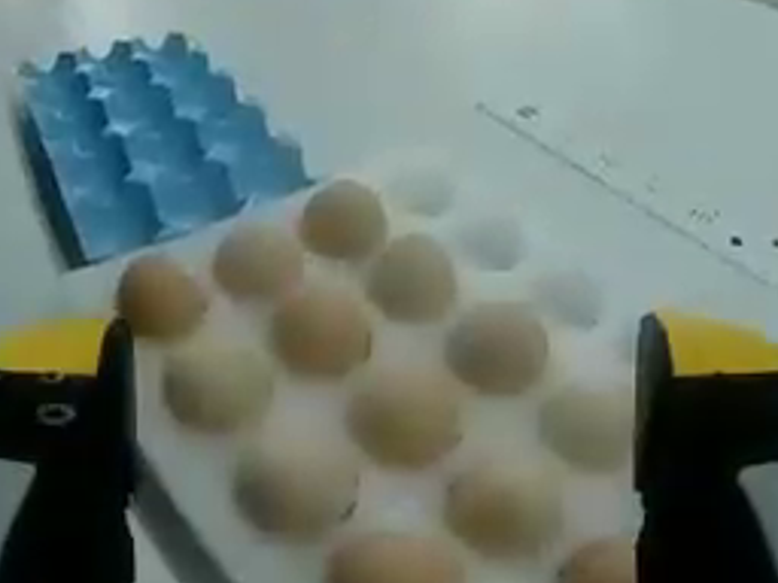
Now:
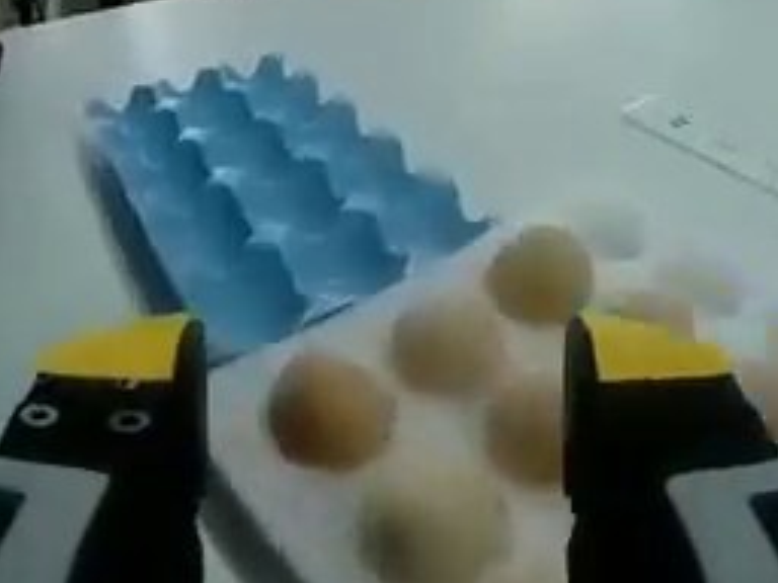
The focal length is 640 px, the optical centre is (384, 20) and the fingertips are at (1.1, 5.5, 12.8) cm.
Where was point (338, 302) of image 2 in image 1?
[186, 226]
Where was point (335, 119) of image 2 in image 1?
[218, 88]
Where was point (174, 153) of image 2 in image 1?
[83, 108]
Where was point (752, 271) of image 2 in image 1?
[543, 241]
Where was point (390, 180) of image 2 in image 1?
[251, 139]
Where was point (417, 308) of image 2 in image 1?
[241, 235]
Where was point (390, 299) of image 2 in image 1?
[224, 226]
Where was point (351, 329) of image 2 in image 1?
[191, 248]
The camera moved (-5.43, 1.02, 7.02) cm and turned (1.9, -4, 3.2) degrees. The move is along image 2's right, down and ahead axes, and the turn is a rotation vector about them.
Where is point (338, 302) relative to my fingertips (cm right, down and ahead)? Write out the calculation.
Same point in image 1: (186, 226)
Lens distortion: too large to triangulate
Depth ≈ 22.9 cm
Right of the camera ≈ -1.8 cm
Down from the camera ≈ 10.9 cm
From the fingertips = (right, down, depth) − fingertips = (-1.8, 10.9, 22.9) − (1.1, 5.5, 12.8) = (-2.9, 5.4, 10.1) cm
If I closed now, would that point be between the fingertips? no
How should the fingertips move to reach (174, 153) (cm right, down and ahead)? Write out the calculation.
Same point in image 1: (83, 108)
Lens distortion: too large to triangulate
Depth ≈ 32.4 cm
Right of the camera ≈ -11.2 cm
Down from the camera ≈ 7.1 cm
From the fingertips = (right, down, depth) − fingertips = (-11.2, 7.1, 32.4) − (1.1, 5.5, 12.8) = (-12.3, 1.6, 19.6) cm
If I closed now, would that point be between the fingertips? no
